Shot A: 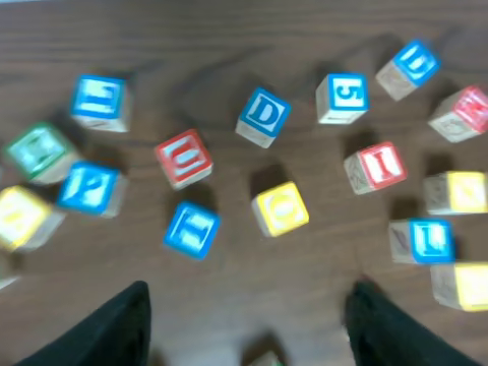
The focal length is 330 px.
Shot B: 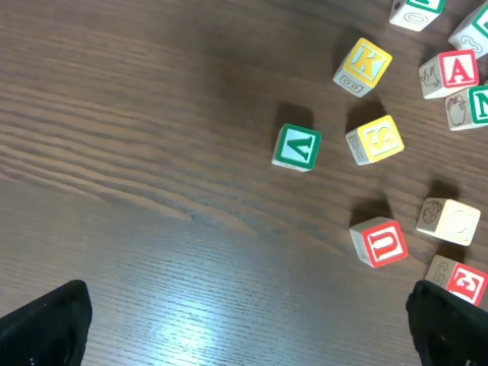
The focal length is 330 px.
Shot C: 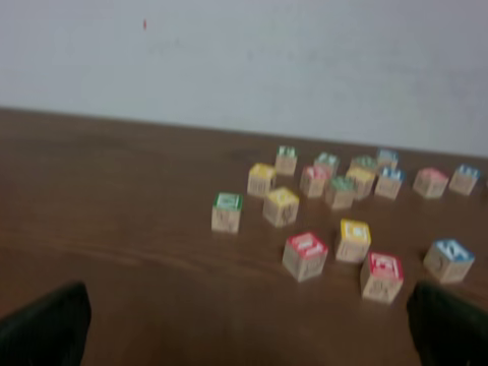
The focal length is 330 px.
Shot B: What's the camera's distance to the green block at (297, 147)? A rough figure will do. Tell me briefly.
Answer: Looks like 10 inches.
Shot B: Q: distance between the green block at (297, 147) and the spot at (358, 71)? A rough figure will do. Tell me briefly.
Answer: About 3 inches, straight-line.
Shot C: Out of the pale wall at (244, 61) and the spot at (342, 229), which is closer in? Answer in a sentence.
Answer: The spot at (342, 229) is the nearer one.
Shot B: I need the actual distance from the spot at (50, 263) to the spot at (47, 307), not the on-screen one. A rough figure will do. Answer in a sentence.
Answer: I'd say 9 inches.
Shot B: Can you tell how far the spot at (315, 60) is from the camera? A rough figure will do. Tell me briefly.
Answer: 11 inches or so.
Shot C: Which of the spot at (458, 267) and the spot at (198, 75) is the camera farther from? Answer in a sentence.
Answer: My answer is the spot at (198, 75).
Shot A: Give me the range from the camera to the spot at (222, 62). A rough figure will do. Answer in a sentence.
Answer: The spot at (222, 62) sits about 11 inches away.
